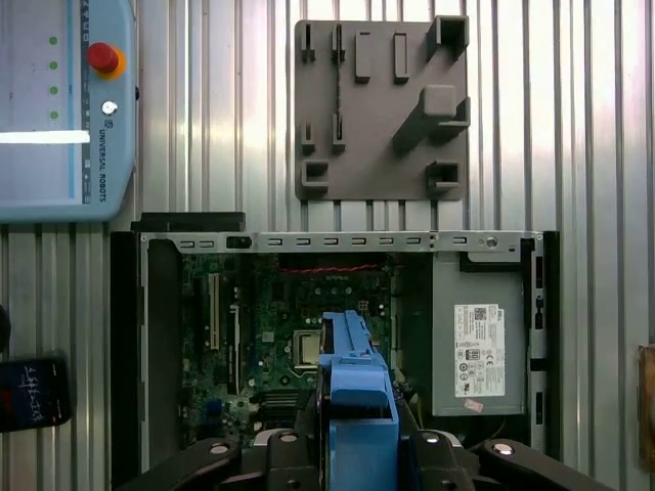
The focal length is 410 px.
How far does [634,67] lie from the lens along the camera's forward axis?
0.508 m

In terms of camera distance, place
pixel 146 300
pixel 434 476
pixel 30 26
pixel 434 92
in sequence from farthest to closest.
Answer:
1. pixel 30 26
2. pixel 434 92
3. pixel 146 300
4. pixel 434 476

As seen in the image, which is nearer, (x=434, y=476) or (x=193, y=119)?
(x=434, y=476)

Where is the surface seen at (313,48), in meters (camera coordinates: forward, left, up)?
(0.466, 0.014, 0.234)

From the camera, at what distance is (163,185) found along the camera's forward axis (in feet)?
1.581

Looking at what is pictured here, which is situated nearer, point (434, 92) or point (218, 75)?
point (434, 92)

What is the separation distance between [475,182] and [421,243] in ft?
0.723

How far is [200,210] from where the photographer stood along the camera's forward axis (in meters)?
0.483

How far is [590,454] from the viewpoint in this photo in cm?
50.3

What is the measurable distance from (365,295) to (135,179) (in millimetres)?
306

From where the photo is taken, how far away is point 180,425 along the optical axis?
0.459 metres

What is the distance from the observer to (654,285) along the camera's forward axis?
0.509 meters

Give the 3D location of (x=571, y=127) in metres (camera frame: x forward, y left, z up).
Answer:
(0.505, -0.308, 0.156)

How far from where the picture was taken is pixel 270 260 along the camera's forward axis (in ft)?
1.555

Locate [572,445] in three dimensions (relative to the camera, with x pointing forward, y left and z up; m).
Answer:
(0.502, -0.309, -0.244)

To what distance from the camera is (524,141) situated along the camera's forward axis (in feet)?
1.648

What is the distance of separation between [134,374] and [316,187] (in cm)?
25.8

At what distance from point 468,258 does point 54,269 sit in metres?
0.465

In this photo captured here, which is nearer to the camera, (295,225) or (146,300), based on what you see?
(146,300)

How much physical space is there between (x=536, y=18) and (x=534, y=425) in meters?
0.478

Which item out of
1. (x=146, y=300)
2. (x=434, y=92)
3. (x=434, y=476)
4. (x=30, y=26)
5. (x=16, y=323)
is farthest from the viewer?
(x=16, y=323)

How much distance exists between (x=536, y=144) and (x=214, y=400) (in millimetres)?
498

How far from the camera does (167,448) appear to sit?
0.392 m
